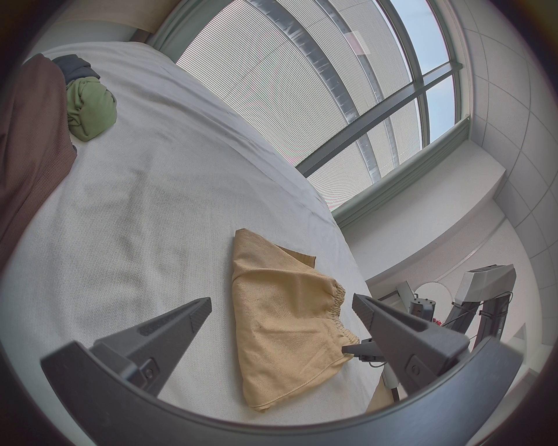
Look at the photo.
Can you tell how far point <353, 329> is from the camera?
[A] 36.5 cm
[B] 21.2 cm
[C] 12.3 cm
[A]
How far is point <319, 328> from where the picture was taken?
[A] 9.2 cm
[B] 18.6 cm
[B]
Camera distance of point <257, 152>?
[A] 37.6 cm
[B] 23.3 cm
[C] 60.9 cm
[C]
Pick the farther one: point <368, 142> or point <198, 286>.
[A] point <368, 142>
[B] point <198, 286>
[A]
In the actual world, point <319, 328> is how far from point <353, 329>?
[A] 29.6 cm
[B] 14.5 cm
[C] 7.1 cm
[A]
